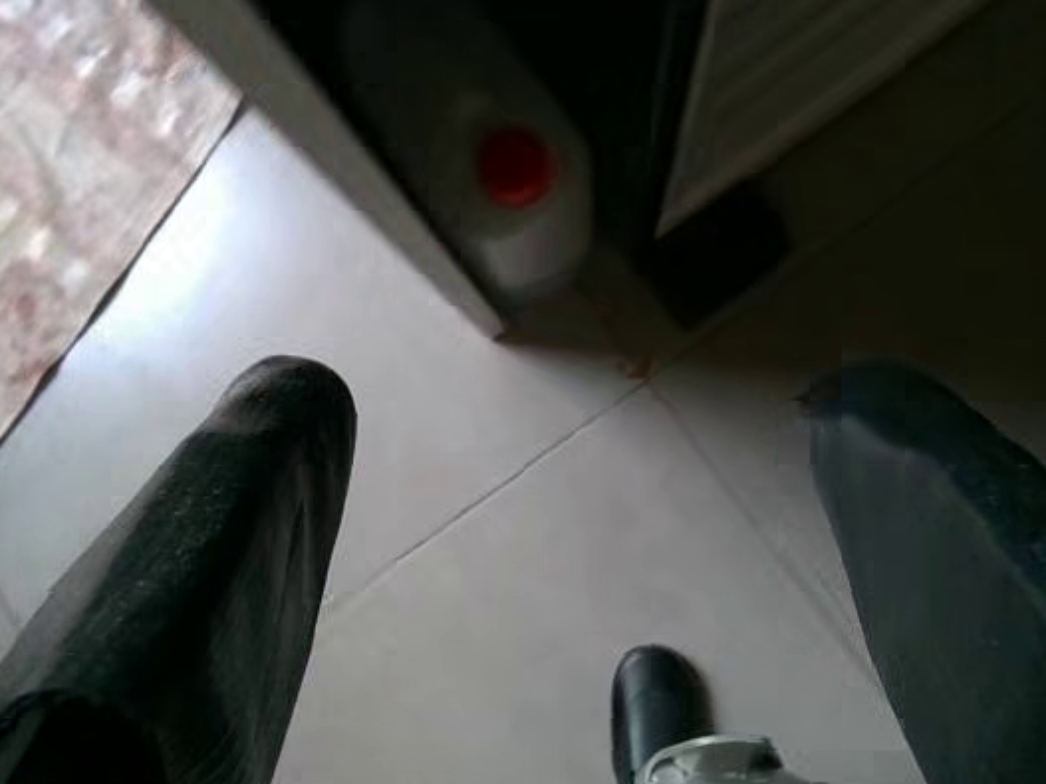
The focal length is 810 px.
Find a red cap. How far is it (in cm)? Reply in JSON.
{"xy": [485, 169], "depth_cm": 43.8}
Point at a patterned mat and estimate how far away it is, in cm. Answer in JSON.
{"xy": [6, 153], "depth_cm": 76.0}
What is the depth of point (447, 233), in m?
0.448
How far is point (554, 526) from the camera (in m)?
0.668
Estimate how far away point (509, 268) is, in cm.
53.6
